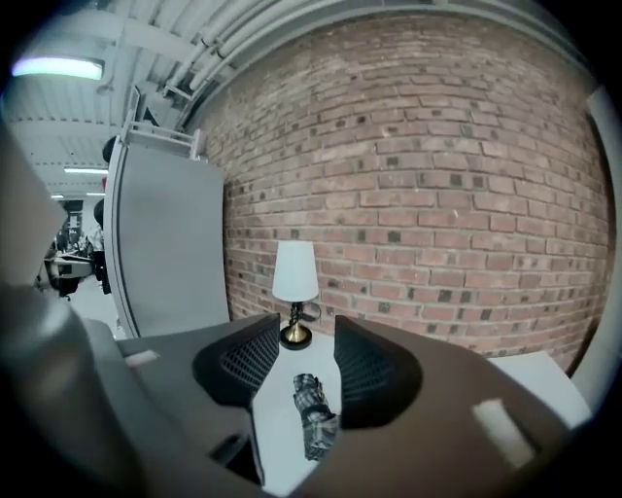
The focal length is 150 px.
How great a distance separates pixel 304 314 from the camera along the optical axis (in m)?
0.495

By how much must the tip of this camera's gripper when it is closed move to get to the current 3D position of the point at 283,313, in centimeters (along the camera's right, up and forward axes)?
(-10.5, -27.0, 53.7)

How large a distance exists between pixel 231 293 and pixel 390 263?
87.6 cm

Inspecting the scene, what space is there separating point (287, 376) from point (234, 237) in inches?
27.44

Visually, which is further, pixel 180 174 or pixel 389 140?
pixel 180 174

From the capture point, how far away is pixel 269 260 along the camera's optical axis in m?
0.655

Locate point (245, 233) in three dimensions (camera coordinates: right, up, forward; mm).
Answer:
(-319, 53, 725)

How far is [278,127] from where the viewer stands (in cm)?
57.4

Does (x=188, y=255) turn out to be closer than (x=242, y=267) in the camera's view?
Yes

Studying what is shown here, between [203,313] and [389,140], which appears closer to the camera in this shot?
[389,140]

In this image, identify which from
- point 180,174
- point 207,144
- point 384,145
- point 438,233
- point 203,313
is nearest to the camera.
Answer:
point 438,233

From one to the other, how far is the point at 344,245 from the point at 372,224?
11.5 centimetres

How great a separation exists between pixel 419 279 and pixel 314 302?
0.381 metres

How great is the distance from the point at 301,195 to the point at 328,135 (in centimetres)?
24.8

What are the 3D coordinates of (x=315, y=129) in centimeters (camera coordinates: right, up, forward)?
(3.1, 44.8, 49.3)

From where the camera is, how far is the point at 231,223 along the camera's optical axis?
78.0 cm

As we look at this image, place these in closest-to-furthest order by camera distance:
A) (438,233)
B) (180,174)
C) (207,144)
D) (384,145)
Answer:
(438,233) < (384,145) < (180,174) < (207,144)

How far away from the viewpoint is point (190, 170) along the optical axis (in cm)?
52.5

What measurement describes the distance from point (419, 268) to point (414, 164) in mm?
314

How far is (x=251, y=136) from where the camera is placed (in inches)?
26.19

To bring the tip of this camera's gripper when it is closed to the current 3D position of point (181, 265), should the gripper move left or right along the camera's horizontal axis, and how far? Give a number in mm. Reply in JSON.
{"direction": "left", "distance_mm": 551}

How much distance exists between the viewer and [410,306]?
0.394 m

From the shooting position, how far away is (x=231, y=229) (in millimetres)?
782

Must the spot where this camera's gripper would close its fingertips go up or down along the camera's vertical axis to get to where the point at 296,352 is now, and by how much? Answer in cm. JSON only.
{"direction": "down", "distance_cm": 32.1}

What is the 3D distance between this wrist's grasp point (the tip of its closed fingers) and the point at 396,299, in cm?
44.1

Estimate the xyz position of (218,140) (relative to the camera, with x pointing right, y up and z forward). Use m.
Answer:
(-0.643, 0.747, 0.838)

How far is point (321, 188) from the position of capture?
509mm
